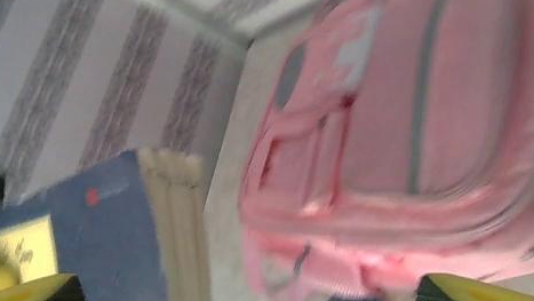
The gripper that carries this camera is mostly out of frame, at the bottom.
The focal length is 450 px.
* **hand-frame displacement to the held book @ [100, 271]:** Left by 5.9 cm; down by 5.7 cm; forward by 6.6 cm.
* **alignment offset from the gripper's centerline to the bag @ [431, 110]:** Right by 14.7 cm; down by 7.2 cm.
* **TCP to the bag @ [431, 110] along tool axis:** 25.9 cm.
